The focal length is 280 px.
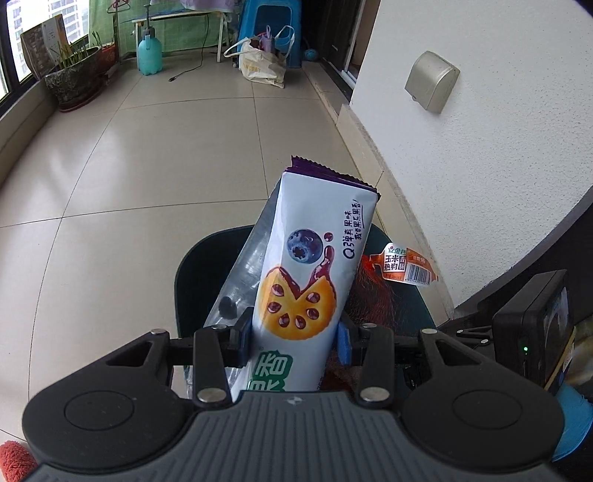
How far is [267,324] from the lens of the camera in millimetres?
121

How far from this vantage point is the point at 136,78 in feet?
3.549

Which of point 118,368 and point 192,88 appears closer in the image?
point 118,368

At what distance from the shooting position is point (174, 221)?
65.0cm

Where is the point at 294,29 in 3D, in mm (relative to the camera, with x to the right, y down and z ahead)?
(-5, -1143, 1068)

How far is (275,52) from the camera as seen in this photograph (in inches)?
41.74

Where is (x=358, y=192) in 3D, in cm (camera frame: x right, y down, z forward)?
(2.8, -2.9, 12.1)

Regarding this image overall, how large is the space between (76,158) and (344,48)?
1.307 metres

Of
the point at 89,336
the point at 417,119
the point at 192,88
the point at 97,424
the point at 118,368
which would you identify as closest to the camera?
the point at 97,424

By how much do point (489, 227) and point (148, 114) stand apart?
1.172 metres

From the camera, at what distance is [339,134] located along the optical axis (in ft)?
3.246

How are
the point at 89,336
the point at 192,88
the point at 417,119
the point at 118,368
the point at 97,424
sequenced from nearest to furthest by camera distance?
the point at 97,424 < the point at 118,368 < the point at 89,336 < the point at 417,119 < the point at 192,88

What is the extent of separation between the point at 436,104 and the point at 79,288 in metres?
0.893

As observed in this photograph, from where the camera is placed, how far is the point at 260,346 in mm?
121

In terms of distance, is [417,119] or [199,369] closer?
[199,369]

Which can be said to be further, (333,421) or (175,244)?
(175,244)

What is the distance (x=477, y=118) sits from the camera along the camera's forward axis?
392 millimetres

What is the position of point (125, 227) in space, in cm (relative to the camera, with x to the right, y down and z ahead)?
(-42.8, -7.5, 61.4)

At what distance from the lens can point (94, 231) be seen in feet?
1.936

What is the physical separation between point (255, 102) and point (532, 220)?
41.93 inches

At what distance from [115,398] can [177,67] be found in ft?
5.410

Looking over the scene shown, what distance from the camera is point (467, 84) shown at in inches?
15.13

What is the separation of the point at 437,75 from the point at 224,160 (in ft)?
2.065
